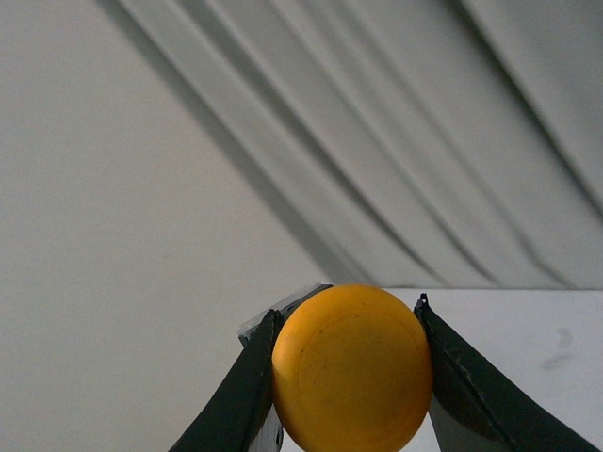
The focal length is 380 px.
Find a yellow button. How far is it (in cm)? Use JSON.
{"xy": [352, 376], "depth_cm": 7.8}
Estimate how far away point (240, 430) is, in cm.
6.5
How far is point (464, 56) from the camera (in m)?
0.379
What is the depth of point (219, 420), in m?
0.066
